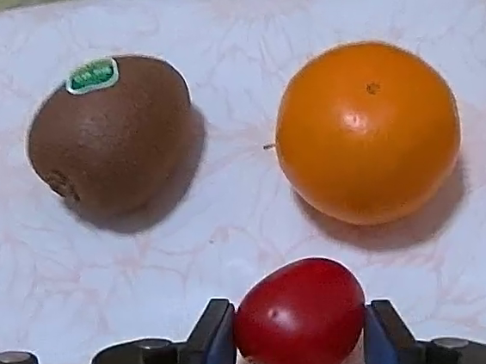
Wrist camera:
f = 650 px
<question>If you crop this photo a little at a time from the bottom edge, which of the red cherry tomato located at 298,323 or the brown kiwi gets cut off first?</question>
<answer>the red cherry tomato</answer>
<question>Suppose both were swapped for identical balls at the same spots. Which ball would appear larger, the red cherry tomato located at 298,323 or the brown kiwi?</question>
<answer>the red cherry tomato</answer>
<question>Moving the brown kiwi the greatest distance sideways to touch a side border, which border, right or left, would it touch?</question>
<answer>right</answer>
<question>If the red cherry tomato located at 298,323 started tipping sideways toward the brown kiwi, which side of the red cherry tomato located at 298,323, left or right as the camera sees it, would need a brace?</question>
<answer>left</answer>
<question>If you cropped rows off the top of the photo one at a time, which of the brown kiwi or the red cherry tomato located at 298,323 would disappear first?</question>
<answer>the brown kiwi</answer>
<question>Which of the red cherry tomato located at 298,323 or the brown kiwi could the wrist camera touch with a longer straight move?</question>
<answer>the brown kiwi</answer>
